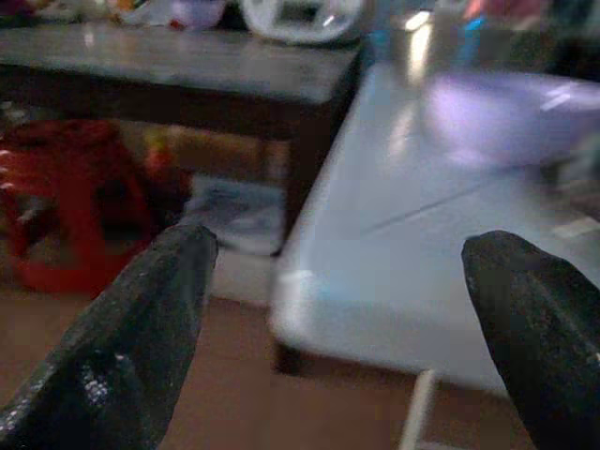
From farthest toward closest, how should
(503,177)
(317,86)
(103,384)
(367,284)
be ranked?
(317,86) > (503,177) > (367,284) > (103,384)

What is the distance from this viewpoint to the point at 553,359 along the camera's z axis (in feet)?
0.220

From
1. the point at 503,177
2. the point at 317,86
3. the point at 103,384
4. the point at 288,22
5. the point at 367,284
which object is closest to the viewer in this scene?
the point at 103,384

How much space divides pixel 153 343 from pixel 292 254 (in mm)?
148

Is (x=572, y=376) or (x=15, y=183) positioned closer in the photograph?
(x=572, y=376)

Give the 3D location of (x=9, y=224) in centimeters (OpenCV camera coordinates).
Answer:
(-79.7, 0.7, 103.1)

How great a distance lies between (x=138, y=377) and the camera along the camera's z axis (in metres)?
0.062

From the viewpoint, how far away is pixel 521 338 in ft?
0.249

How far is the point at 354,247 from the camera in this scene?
21.5cm

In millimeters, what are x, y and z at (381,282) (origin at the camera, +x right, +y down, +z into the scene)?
(40, 30, 190)

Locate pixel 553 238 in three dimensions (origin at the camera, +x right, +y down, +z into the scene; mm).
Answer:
(151, 10, 226)

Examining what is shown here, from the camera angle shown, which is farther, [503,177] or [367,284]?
[503,177]

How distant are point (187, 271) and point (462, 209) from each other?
0.713 ft

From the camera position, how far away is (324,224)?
0.235 m

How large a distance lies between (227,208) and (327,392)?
1.804 ft

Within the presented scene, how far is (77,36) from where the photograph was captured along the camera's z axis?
0.890 m

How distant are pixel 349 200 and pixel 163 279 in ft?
0.661

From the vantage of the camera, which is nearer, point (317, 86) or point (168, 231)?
point (168, 231)

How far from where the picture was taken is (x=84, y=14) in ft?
3.534

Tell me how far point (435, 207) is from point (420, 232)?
0.036 m

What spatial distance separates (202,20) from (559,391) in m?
1.134

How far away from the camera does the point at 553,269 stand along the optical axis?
0.073 metres

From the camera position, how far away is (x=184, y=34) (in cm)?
94.0
